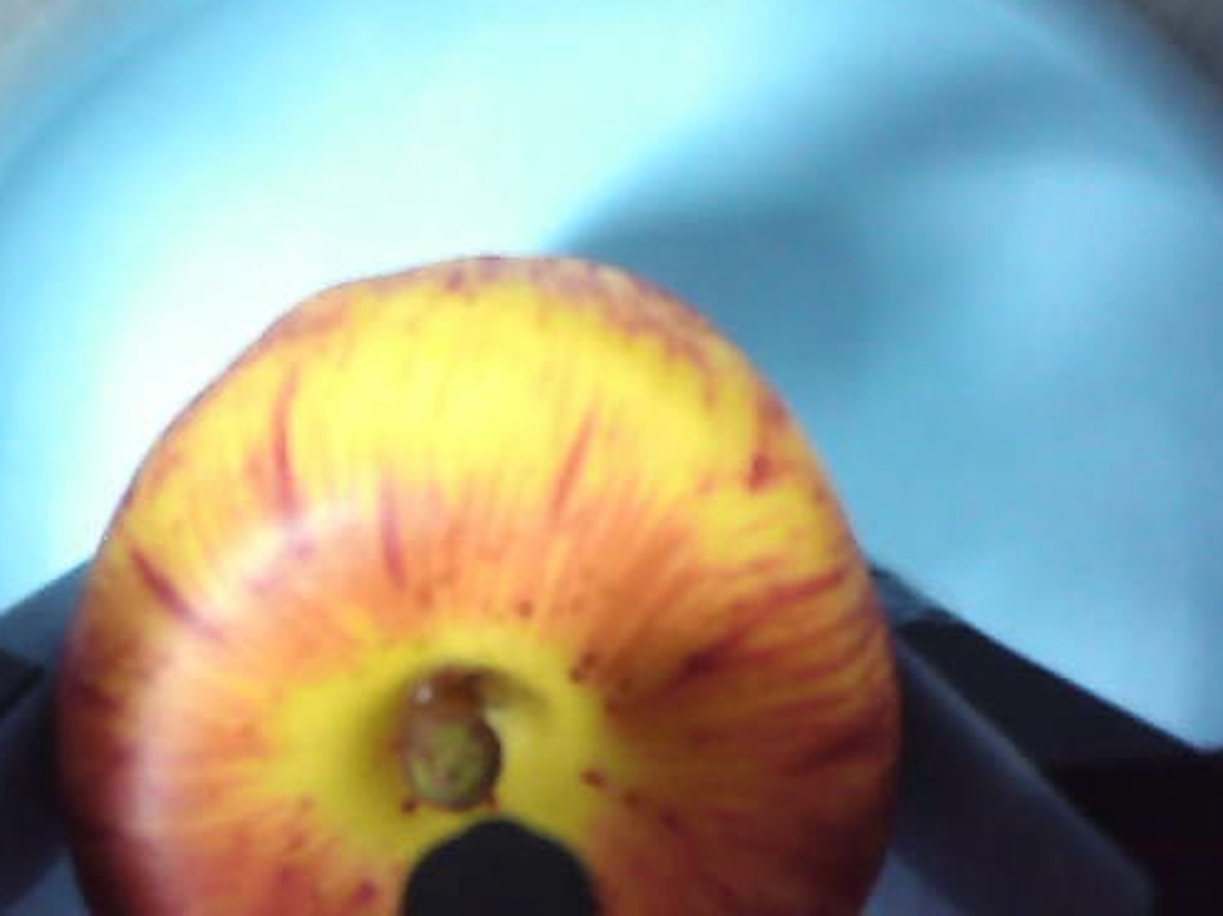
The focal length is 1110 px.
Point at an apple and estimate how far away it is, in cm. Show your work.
Location: (491, 545)
Endpoints: (87, 586), (870, 586)
Apparent size = 870 - 87 = 783 px
Real size ≈ 6.8 cm
Distance = focal length · real size / apparent size = 1110 · 6.8 / 783 = 9.6 cm
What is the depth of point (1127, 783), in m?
0.09
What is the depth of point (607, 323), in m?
0.10
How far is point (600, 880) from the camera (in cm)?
8.9
